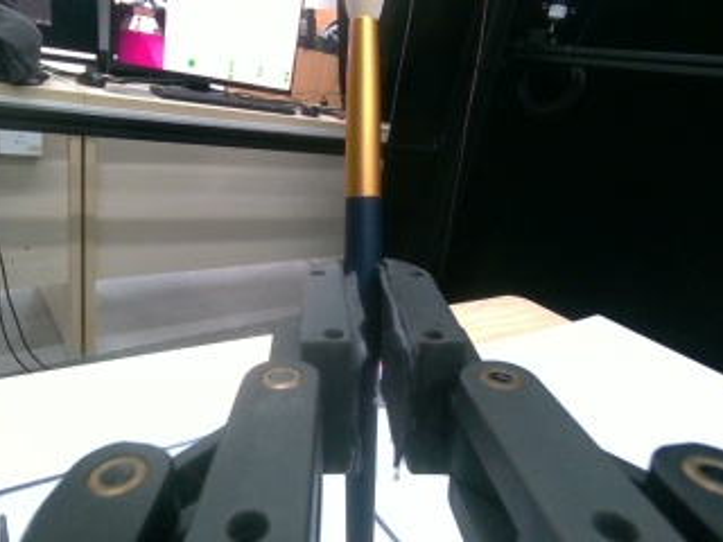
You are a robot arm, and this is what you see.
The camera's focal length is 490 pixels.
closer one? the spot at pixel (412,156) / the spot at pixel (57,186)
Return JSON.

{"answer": "spot at pixel (57,186)"}

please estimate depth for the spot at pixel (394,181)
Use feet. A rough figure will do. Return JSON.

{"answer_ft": 4}

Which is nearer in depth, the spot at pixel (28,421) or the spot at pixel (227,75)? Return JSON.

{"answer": "spot at pixel (28,421)"}

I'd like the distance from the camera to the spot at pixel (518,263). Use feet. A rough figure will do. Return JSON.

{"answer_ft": 5}

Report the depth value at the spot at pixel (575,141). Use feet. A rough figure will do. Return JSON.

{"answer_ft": 4}

